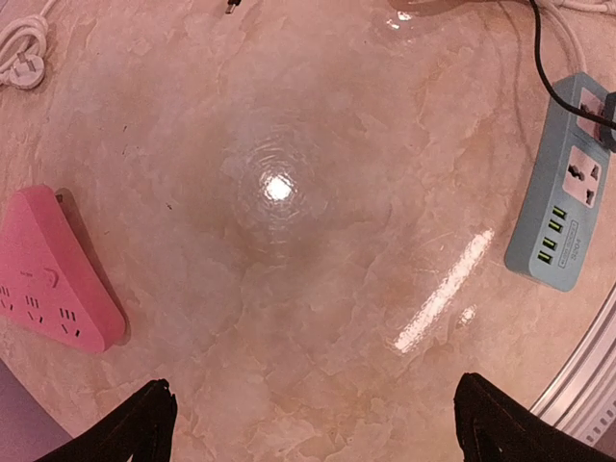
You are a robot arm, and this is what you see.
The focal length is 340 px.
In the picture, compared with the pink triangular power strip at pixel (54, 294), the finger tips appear lower.
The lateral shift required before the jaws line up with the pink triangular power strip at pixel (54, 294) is 184 mm to the left.
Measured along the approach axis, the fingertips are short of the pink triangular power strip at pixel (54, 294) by 94 mm.
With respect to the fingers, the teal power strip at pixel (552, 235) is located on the right.
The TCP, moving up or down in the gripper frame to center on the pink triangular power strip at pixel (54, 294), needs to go 39 mm down.
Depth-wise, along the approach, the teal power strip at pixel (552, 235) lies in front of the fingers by 98 mm.
